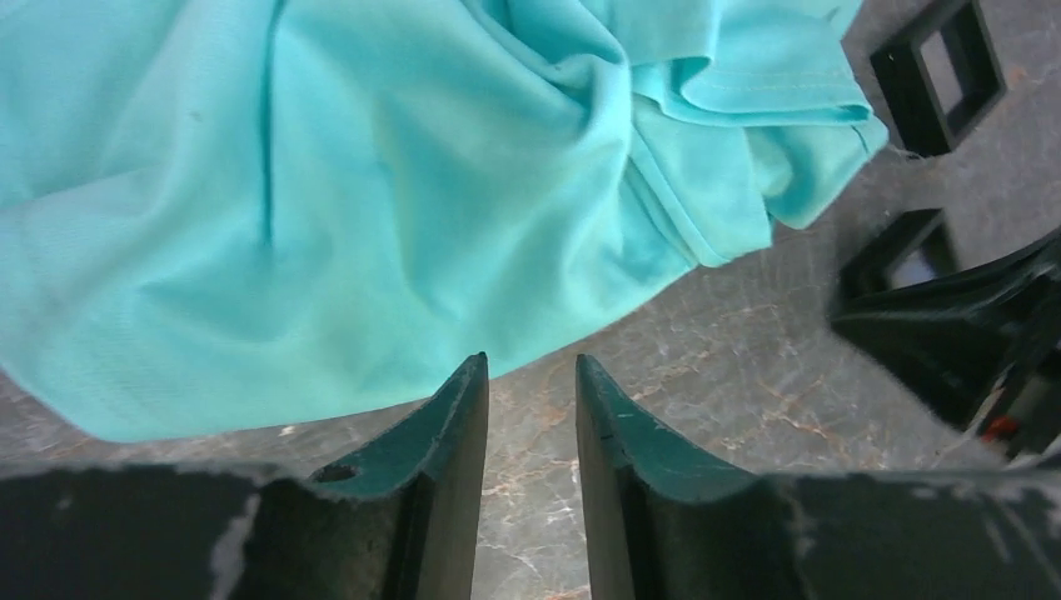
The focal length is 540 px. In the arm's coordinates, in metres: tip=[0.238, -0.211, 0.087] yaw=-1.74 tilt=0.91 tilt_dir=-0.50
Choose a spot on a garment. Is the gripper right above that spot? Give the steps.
Garment: at (344, 193)
Spot straight below the gripper: (468, 343)
Offset right in the picture ≈ -0.045 m
Offset up in the picture ≈ 0.055 m
Picture right, in the arm's axes = (cos(yaw), sin(yaw)) = (cos(-1.74), sin(-1.74)) = (-0.168, -0.986)
Picture up, in the arm's axes = (-sin(yaw), cos(yaw)) = (0.986, -0.168)
Move = offset right × picture right + offset up × picture up = -0.045 × (-0.168, -0.986) + 0.055 × (0.986, -0.168) = (0.062, 0.035) m
Target = tip + move = (0.238, -0.211) + (0.062, 0.035) = (0.300, -0.176) m
Length of the move = √(0.062² + 0.035²) = 0.071 m
Lined up (within 0.02 m)? 0.071 ≥ 0.02, so no
